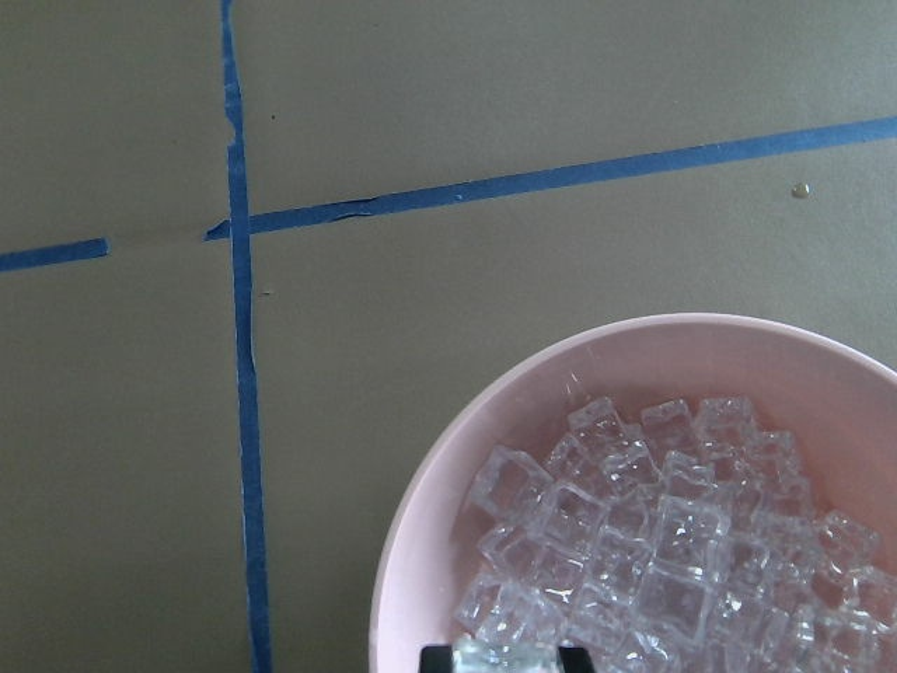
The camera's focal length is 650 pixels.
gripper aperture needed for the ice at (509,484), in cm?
2.6 cm
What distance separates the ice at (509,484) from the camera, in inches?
10.2 in
